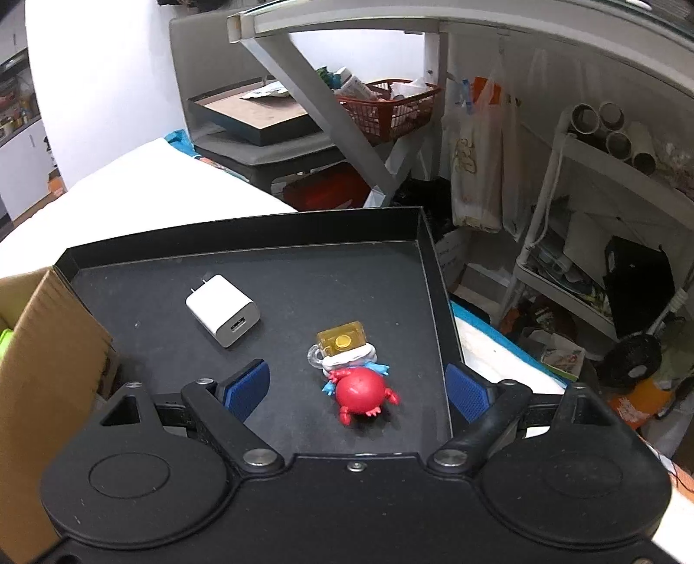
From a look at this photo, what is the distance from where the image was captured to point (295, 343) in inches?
8.16

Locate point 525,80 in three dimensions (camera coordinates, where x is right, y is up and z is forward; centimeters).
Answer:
(31.7, 38.8, 45.7)

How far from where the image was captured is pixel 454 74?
551 mm

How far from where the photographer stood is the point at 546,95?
44.7 cm

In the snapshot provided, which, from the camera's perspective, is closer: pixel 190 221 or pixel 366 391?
pixel 366 391

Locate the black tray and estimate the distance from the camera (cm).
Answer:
(260, 277), 25.1 cm

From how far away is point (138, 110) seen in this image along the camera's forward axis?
1130 mm

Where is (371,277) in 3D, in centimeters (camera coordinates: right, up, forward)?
(1.1, 0.7, 24.4)

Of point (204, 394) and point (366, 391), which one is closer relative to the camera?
point (204, 394)

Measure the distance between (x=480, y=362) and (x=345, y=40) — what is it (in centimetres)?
86.8

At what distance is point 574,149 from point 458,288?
0.567 m

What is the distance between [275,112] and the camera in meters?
0.629

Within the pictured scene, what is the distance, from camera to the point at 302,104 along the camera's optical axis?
0.417 m

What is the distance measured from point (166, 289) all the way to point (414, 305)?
0.210 metres

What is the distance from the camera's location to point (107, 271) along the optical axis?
0.275 metres

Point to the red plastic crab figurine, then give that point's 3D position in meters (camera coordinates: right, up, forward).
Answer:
(357,390), at (0.000, -0.052, 0.157)

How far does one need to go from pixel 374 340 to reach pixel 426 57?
2.026 feet

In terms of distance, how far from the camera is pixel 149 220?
0.339m

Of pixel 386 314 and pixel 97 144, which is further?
pixel 97 144
